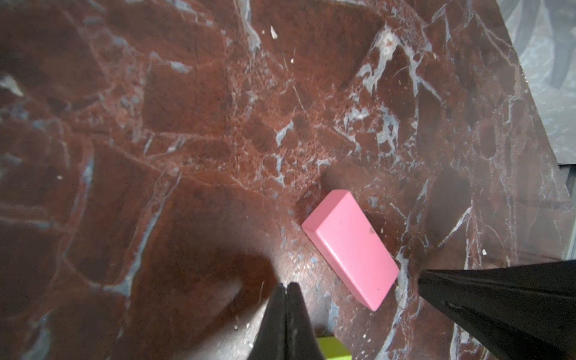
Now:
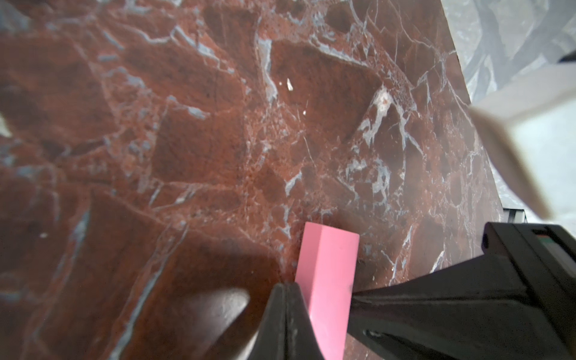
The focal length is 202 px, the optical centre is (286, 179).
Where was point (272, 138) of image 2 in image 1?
[259, 89]
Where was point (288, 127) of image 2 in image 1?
[275, 77]
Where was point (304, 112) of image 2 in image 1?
[292, 61]
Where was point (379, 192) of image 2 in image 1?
[385, 142]
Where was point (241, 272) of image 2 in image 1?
[236, 217]
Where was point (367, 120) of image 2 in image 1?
[368, 65]
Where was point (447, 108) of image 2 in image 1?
[475, 46]
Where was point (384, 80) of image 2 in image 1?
[387, 19]
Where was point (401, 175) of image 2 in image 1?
[413, 123]
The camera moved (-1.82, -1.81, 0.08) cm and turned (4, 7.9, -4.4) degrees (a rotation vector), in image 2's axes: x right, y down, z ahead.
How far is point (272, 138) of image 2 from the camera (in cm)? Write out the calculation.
Same point in image 1: (259, 89)
Lens distortion: small
Without the rotation = (259, 89) rotated by (-4, -7.9, 4.4) degrees = (238, 101)
Disparity in y = 101 - 138 = -37 px
Pixels from centre = 101 - 179 = -78 px
Depth = (focal length * move down - pixels from centre * move ahead) / disparity = (202 * (-1.81) - (-78) * 0.08) / (-37) = (-365.62 - (-6.24)) / (-37) = -359.38 / (-37) = 9.7 cm
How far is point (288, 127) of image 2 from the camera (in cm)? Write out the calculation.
Same point in image 1: (275, 77)
Lens distortion: small, but non-square pixels can throw off triangulation
Estimated depth: about 10.8 cm
